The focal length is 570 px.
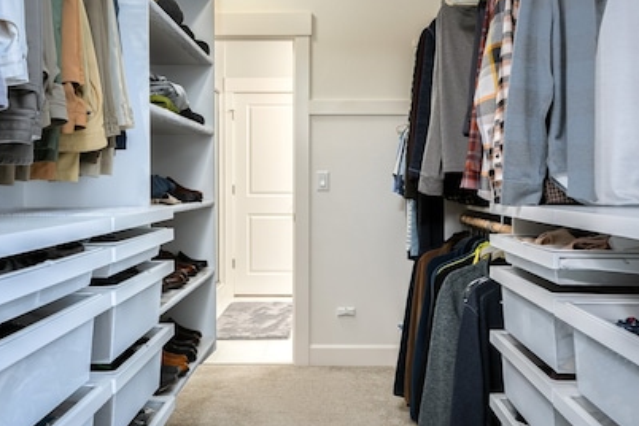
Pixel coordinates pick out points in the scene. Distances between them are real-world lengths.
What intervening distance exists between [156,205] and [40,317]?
2.79 feet

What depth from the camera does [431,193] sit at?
232 centimetres

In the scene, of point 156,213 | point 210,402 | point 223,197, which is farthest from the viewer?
point 223,197

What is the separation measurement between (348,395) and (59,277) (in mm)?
2098

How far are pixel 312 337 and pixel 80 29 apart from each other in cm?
235

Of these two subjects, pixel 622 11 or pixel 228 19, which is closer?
pixel 622 11

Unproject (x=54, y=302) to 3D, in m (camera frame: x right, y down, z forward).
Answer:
(-0.51, 0.17, 1.10)

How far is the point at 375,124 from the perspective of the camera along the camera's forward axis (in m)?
3.20

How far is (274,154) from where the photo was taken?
5.07 meters

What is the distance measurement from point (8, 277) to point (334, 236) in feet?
8.29

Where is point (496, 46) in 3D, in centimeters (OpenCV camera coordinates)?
(50, -47, 159)

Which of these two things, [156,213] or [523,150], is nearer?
[523,150]

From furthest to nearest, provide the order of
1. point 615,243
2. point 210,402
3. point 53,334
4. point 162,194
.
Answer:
1. point 210,402
2. point 162,194
3. point 615,243
4. point 53,334

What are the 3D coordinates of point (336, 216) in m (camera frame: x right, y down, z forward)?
(0.10, 0.02, 3.24)

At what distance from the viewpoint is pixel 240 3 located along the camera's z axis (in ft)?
10.5

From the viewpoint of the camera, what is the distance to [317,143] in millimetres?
3214

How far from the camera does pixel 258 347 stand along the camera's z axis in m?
3.62

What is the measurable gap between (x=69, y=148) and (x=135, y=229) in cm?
40

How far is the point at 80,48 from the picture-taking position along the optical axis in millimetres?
1253

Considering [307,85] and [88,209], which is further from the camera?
[307,85]

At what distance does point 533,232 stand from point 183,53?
1539 millimetres

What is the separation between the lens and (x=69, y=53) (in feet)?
4.04

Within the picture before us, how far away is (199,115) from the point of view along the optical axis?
251 centimetres
